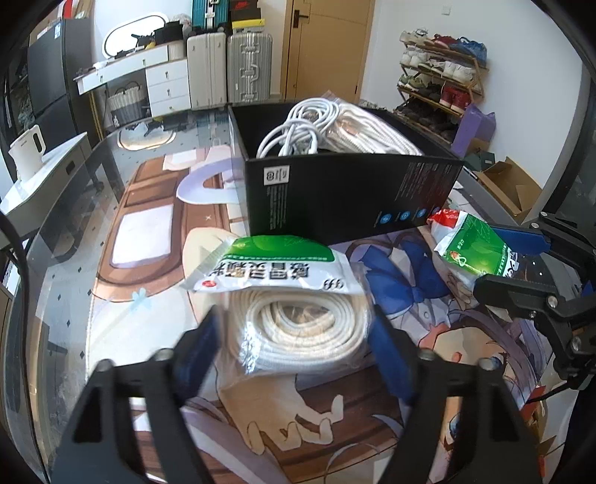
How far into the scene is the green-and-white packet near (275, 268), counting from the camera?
Maybe 11.1 centimeters.
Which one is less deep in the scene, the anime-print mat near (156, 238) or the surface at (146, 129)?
I'd say the anime-print mat near (156, 238).
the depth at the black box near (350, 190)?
It's roughly 13.1 centimeters from the lens.
